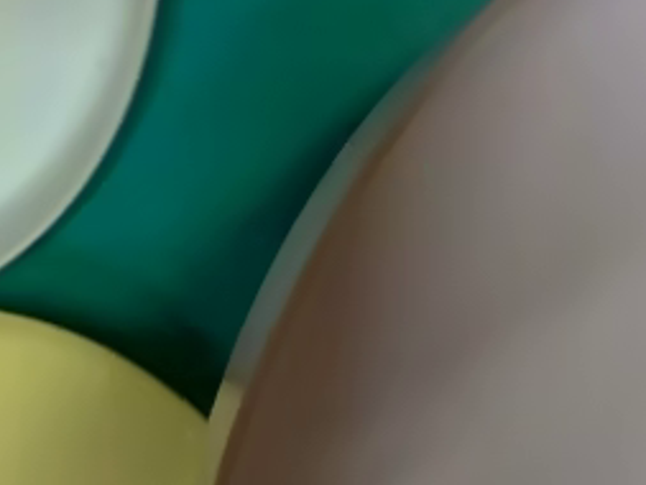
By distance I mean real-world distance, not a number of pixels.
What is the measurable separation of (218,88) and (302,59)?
0.021 m

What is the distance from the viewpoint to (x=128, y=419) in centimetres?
20.7

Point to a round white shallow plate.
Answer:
(644, 322)

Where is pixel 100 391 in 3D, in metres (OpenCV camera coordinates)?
(-0.057, 0.038, 0.206)

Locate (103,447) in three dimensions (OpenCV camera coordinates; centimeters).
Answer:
(-5.8, 5.4, 21.0)

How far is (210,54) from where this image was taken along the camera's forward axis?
19.8 centimetres

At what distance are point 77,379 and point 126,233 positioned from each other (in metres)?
0.040

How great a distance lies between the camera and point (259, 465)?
8.7 centimetres

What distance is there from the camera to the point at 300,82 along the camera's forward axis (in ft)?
0.649

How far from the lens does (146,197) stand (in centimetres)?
20.3

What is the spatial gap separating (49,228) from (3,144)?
24 millimetres

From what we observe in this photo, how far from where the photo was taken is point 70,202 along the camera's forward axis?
20.4 centimetres

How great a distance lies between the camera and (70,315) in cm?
20.8

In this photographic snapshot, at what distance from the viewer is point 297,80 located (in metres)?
0.198

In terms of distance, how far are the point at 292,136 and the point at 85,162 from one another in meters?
0.049
